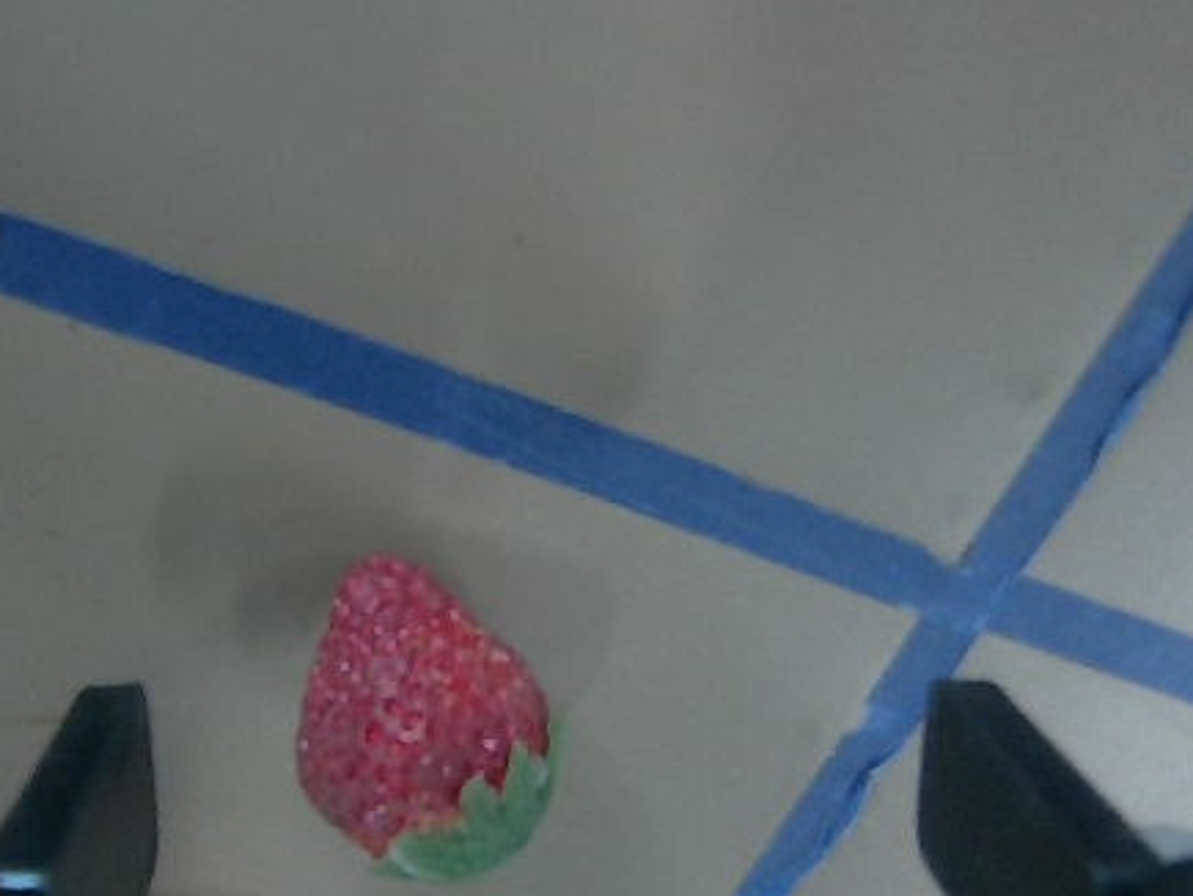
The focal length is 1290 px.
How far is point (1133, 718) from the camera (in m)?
0.188
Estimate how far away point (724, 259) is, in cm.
15.4
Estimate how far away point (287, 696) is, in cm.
17.5
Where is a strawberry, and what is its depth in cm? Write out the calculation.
Position in the image: (421, 743)
Opposite edges: (320, 644), (528, 832)
Span in pixels = √((528 - 320)² + (832 - 644)²) = 280 px
Actual span ≈ 3.3 cm
Depth = focal length · actual span / span in pixels = 1290 · 3.3 / 280 = 15.2 cm
